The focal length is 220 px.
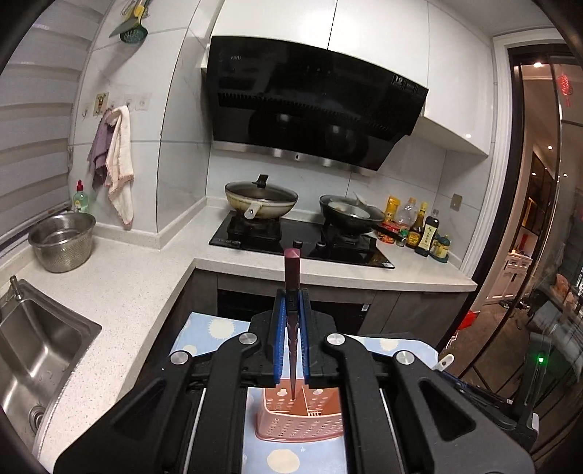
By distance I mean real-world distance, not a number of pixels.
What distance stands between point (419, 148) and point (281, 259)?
111.5 centimetres

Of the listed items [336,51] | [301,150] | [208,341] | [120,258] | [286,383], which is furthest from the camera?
[301,150]

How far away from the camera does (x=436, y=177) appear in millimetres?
1238

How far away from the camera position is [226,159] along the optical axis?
1128mm

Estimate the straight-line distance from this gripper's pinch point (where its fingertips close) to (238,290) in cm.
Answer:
66.1

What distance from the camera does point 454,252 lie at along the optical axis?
105.7cm

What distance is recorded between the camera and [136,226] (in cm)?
63.2

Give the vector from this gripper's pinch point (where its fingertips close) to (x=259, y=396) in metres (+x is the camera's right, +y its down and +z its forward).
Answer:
(-0.062, 0.274, 0.219)

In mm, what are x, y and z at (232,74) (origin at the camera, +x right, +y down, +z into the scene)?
(-227, -615, 669)

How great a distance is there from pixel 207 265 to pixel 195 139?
556 mm

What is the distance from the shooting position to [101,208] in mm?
590

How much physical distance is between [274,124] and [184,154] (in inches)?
17.27

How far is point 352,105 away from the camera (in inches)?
29.86

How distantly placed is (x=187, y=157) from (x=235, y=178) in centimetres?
38.8

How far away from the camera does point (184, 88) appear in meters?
0.576

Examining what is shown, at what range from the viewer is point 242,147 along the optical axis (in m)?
1.057

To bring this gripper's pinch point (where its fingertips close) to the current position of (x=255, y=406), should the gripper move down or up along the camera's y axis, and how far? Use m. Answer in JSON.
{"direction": "down", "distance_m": 0.282}

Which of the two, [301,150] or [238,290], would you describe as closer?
[238,290]

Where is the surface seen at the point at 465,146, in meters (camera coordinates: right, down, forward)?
(0.930, -0.484, 0.859)

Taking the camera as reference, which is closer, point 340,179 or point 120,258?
point 120,258

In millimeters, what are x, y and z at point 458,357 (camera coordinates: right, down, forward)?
(1457, 1056, 1336)

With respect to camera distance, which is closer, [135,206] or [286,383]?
[286,383]

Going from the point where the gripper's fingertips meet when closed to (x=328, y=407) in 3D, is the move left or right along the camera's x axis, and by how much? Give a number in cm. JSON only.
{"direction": "right", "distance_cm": 6.5}

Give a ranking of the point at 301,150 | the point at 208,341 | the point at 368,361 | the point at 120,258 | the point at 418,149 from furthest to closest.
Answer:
the point at 418,149, the point at 301,150, the point at 120,258, the point at 208,341, the point at 368,361

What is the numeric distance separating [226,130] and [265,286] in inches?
29.66

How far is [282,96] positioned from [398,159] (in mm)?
807

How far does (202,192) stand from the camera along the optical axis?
112.4 cm
